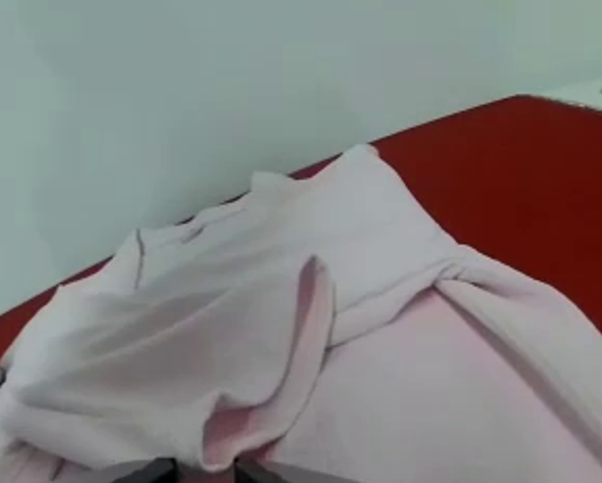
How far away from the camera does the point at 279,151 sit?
1.520ft

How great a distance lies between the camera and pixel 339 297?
160 mm

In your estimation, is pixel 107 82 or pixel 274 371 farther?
pixel 107 82

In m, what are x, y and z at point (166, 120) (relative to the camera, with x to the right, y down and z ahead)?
(-0.182, -0.182, 0.424)

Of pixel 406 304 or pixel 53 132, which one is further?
pixel 53 132

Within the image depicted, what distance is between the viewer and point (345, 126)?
0.46 m

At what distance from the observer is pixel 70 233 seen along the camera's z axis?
0.47 m

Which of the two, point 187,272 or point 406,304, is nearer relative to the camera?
point 406,304

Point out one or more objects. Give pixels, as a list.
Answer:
- cloth (203, 343)

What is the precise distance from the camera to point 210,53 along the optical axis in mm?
398

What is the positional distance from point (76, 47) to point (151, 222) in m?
0.30

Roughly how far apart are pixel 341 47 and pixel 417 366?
1.393ft

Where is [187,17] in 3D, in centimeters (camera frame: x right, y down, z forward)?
(-12.9, -30.6, 37.5)

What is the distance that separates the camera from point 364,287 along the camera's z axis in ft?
0.55

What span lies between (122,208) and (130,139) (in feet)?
0.38

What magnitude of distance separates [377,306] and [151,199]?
0.42m

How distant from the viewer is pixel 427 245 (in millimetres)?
180

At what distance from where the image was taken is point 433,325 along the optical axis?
13.9cm
